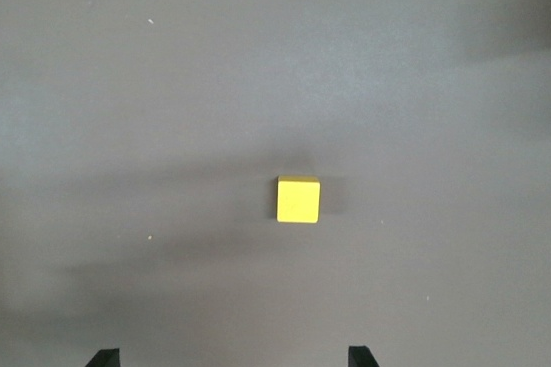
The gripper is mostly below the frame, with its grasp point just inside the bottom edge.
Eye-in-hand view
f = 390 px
* **the yellow block distance (gripper tips):** 0.32 m.
